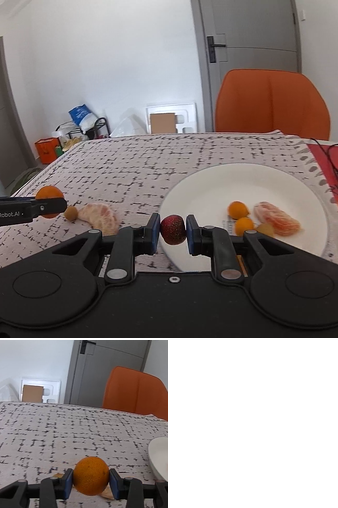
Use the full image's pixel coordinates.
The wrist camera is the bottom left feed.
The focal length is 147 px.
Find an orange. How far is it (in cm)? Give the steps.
Pixel: (91, 476)
Edge pixels: (92, 496), (93, 456)
Size in the image = sqrt((93 - 92)^2 + (496 - 456)^2) = 40 px
Real size ≈ 3.5 cm
Distance from the camera = focal length * real size / size in the image = 147 * 3.5 / 40 = 12.9 cm
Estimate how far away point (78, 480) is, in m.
0.119
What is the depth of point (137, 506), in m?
0.064
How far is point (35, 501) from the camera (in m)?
0.176
